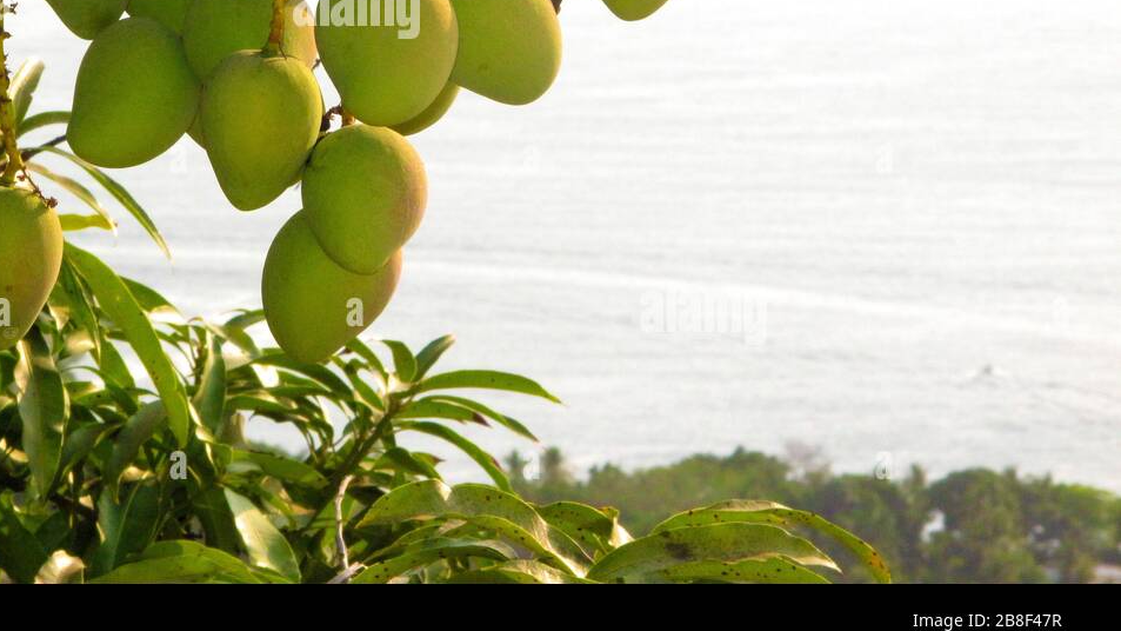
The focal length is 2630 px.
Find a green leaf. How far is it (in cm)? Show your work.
Position in the image: (701, 550)
Endpoints: (591, 568), (816, 546)
Apparent span = sqrt((816 - 591)^2 + (568 - 546)^2) = 226 px
Real span ≈ 14.5 cm
Distance from the camera = focal length * real span / apparent span = 2630 * 14.5 / 226 = 168.7 cm
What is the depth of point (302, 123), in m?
1.398
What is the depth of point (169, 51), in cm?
148.3
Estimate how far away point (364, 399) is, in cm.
221.8
